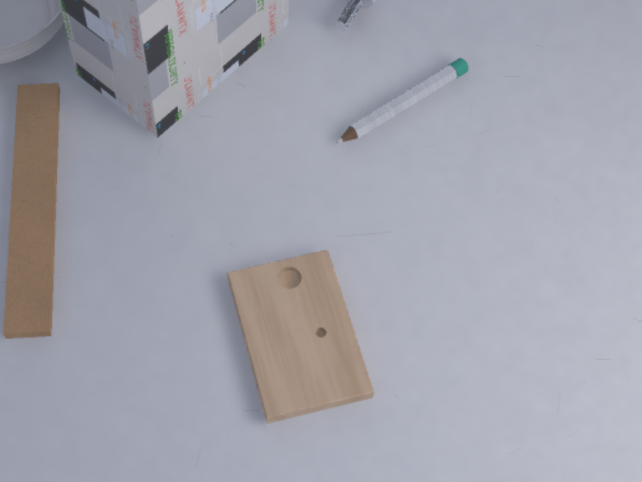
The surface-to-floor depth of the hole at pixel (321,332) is 0.4 cm.
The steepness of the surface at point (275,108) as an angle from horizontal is 0°.
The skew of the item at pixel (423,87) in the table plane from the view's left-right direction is 37°.
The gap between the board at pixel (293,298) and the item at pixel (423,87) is 7.5 cm.
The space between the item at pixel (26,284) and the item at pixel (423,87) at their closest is 16.8 cm.
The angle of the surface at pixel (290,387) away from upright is 90°.
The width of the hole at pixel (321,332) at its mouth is 0.6 cm.
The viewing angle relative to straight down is 29°.
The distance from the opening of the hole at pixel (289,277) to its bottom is 0.4 cm.
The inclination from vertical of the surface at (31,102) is 90°.
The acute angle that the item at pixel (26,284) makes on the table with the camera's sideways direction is 85°.
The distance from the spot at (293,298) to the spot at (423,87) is 16.4 cm.
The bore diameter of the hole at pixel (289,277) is 1.4 cm.
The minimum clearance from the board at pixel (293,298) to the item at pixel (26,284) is 9.8 cm.
